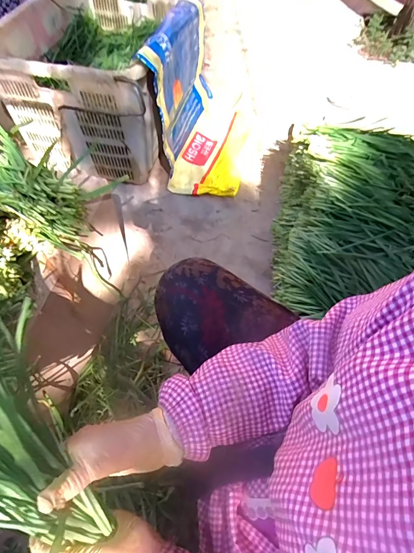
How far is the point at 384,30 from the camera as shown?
7.269 ft

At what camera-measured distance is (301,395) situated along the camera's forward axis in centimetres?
32.5

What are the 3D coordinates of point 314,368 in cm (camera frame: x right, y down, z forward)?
(11.0, 9.6, 32.7)

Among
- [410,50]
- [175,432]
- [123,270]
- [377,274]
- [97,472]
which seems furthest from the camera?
[410,50]

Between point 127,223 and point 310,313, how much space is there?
0.625 m

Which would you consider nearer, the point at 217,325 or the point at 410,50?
the point at 217,325

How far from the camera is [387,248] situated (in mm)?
753

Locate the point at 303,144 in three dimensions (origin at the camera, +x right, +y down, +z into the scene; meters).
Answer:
(0.277, -0.372, 0.952)

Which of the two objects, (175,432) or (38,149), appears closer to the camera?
(175,432)

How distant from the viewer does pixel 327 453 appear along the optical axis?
0.219 m

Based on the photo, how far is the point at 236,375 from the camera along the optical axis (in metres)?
0.345

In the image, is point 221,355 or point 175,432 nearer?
point 175,432

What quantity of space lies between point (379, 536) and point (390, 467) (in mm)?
33

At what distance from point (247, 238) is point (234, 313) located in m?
0.642

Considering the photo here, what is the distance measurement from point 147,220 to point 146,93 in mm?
349

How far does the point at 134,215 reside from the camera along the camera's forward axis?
1.060 m

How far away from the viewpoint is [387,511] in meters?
0.151

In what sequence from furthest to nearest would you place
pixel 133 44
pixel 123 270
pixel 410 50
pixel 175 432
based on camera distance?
pixel 410 50 → pixel 133 44 → pixel 123 270 → pixel 175 432

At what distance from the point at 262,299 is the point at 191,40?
92.6 cm

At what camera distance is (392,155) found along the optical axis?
3.087ft

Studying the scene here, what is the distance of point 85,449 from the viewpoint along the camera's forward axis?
29.2 centimetres

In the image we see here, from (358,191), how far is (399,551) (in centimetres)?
76.9

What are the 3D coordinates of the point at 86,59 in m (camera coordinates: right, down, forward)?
(-0.398, -0.710, 1.124)
